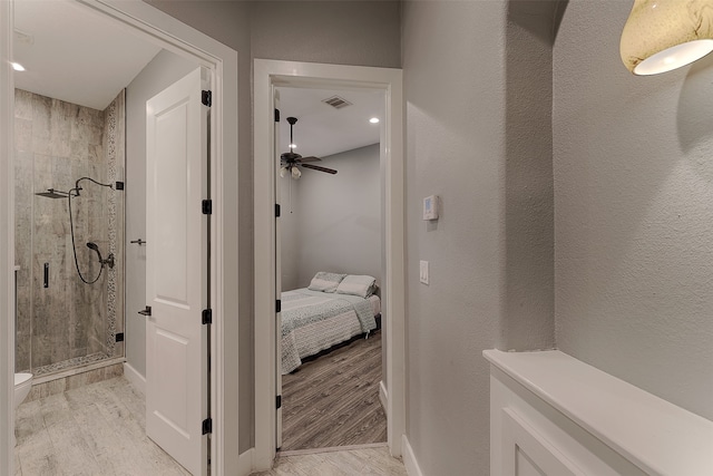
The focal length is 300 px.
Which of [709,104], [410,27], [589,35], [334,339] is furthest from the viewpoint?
[334,339]

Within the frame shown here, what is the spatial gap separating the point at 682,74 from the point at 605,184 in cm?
24

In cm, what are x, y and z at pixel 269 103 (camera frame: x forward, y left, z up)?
(184, 53, 82)

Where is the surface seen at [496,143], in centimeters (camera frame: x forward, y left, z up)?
(92, -42, 29)

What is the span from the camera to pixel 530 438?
2.39ft

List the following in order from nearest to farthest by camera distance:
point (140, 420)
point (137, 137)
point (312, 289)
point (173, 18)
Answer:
1. point (173, 18)
2. point (140, 420)
3. point (137, 137)
4. point (312, 289)

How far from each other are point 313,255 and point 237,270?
4.15m

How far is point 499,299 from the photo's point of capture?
90 cm

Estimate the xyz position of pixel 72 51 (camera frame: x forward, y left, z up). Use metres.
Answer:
(2.45, 2.28, 1.50)

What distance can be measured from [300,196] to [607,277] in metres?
5.72

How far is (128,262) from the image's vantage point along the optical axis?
9.64ft

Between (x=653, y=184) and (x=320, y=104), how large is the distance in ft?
10.8

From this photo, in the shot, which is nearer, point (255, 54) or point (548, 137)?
point (548, 137)

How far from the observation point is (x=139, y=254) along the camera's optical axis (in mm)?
2799

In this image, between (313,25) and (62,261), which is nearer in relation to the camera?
(313,25)

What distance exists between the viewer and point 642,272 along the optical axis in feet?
2.13

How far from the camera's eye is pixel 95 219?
10.9ft

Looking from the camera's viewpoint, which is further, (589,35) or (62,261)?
(62,261)

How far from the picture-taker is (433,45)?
142 centimetres

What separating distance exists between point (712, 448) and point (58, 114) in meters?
4.82

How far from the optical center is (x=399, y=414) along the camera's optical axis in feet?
6.25

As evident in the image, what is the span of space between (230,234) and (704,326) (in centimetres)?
177

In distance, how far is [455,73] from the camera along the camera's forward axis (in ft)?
3.94
